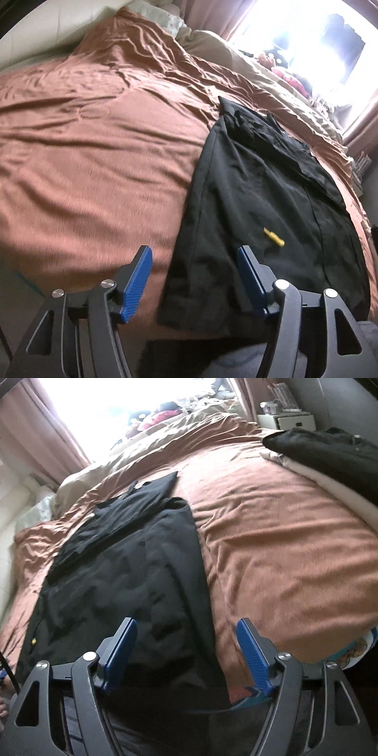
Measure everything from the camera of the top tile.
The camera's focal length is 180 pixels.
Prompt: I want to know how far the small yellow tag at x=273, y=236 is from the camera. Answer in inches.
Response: 8.0 inches

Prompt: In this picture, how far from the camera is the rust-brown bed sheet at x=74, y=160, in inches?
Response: 6.9 inches

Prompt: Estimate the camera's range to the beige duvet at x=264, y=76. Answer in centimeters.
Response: 96.9 centimeters

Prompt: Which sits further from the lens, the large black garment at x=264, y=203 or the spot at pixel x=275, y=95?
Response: The spot at pixel x=275, y=95

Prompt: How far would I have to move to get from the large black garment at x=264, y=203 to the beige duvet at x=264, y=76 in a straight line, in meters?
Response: 1.151 meters

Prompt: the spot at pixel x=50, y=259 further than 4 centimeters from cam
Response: Yes

